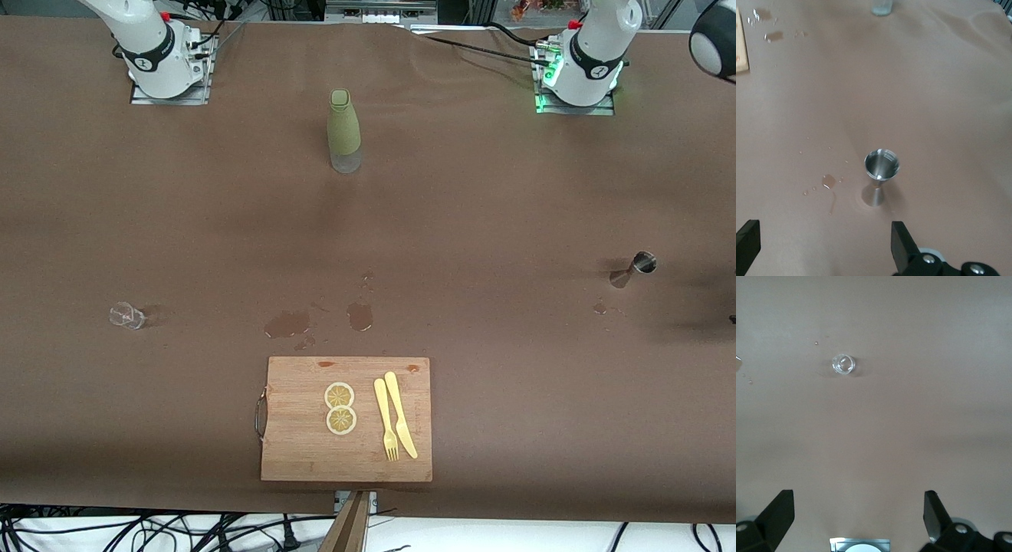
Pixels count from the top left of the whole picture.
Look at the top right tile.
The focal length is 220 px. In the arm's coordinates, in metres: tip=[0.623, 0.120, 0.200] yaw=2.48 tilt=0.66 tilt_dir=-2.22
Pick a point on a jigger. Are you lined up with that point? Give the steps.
Jigger: pixel (880, 173)
Going straight down, the gripper lands at: (838, 255)
Offset right in the image ≈ 0.072 m
Offset up in the image ≈ 0.113 m
Image right, in the arm's axes = (cos(yaw), sin(yaw)) = (cos(2.48), sin(2.48)) = (-0.789, 0.614)
Image up, in the arm's axes = (-sin(yaw), cos(yaw)) = (-0.614, -0.789)
Move = offset right × image right + offset up × image up = 0.072 × (-0.789, 0.614) + 0.113 × (-0.614, -0.789) = (-0.126, -0.045) m
Target = tip + move = (0.623, 0.120) + (-0.126, -0.045) = (0.497, 0.075) m
Distance to move = √((-0.126)² + (-0.045)²) = 0.134 m
Lined up (within 0.02 m)? 0.134 ≥ 0.02, so no
